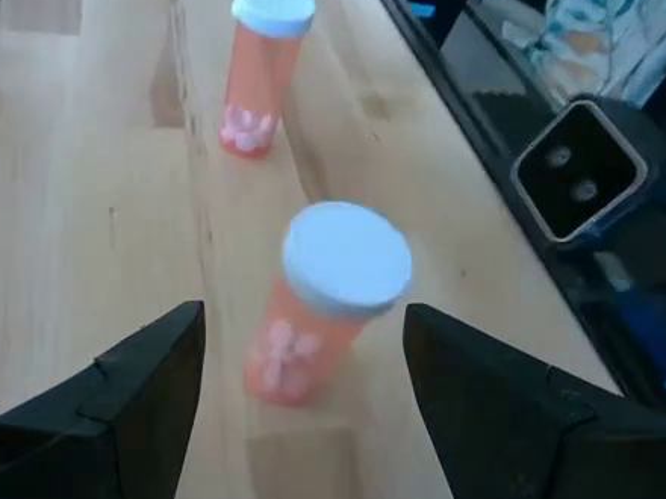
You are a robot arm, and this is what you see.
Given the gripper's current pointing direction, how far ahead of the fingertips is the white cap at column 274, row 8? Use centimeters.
That'd be 8.0 cm.
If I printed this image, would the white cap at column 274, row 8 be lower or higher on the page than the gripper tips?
In the image, the white cap at column 274, row 8 appears higher than the gripper tips.
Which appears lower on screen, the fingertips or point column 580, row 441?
Point column 580, row 441 is lower in the image.
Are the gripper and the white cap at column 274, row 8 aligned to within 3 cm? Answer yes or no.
No.
